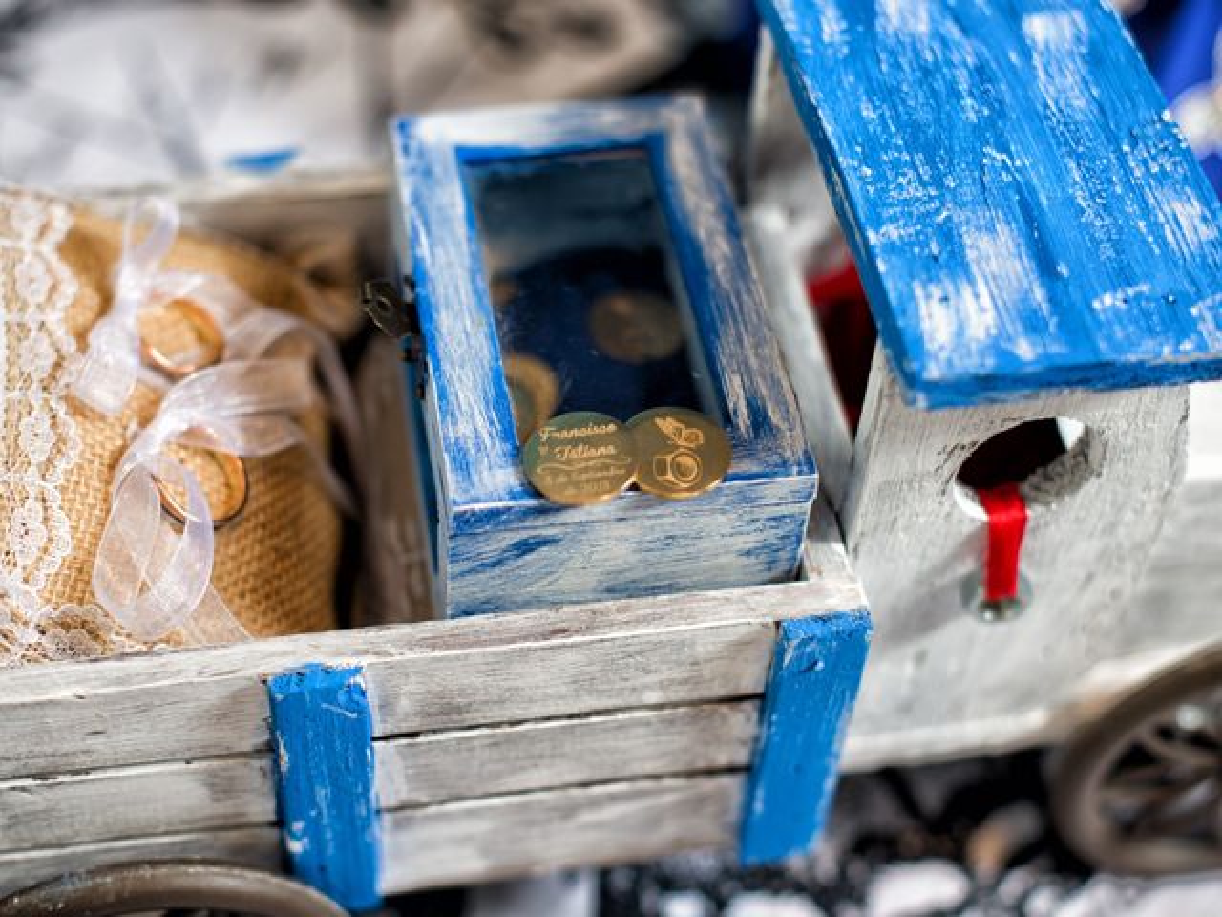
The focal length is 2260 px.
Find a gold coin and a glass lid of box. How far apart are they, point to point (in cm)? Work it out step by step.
Gold coin: at (579, 459), depth ≈ 47.6 cm
Glass lid of box: at (585, 285), depth ≈ 52.9 cm
Difference in the image plane ≈ 4.1 cm
Depth difference = 52.9 − 47.6 = 5.3 cm
Distance = √(difference in the image plane² + depth difference²) = √(4.1² + 5.3²) = 6.7 cm
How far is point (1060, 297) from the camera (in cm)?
45.3
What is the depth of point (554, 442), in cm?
47.9
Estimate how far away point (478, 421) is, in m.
0.482
